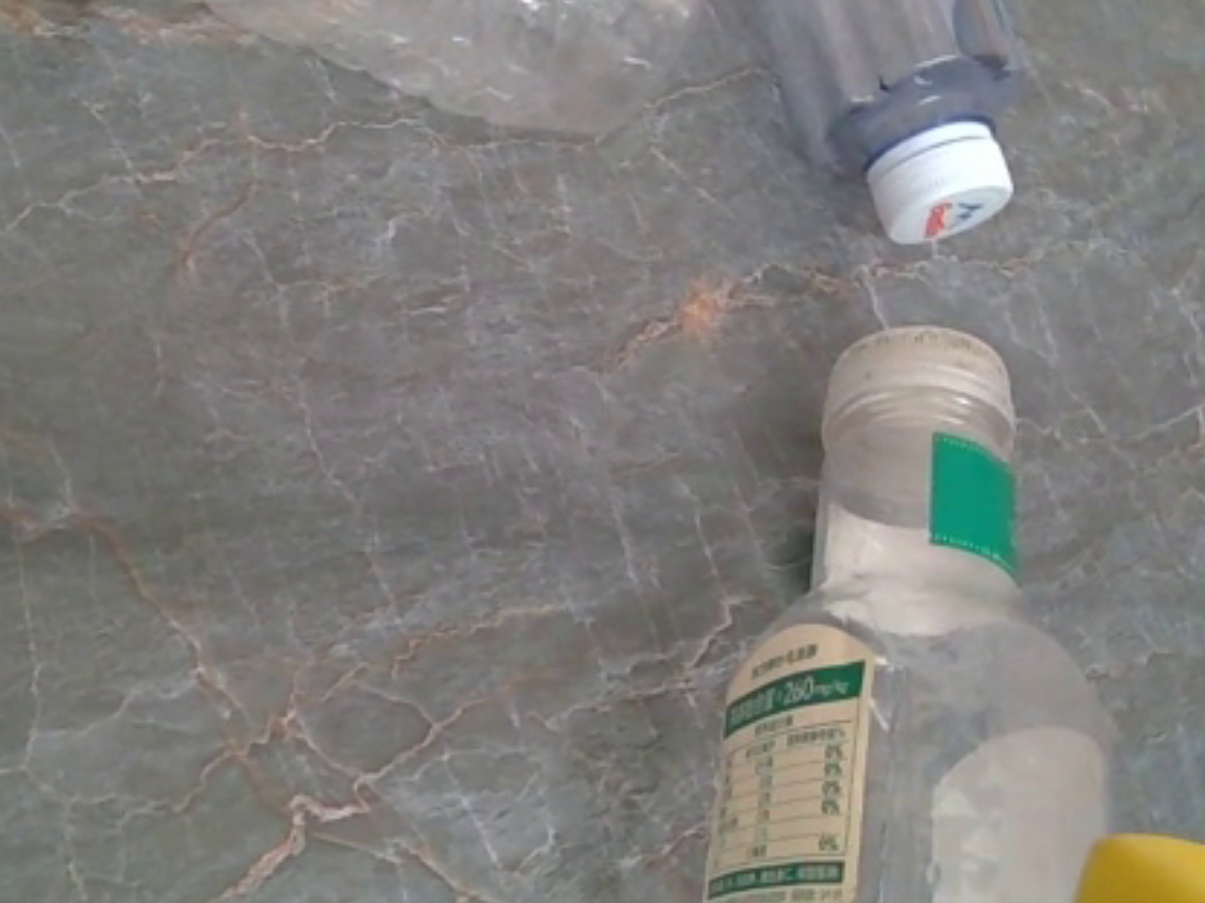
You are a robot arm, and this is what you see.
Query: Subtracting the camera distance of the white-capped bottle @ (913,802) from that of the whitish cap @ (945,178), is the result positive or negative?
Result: positive
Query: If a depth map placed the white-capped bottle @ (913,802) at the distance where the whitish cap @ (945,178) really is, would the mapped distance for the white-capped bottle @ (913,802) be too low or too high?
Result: too high
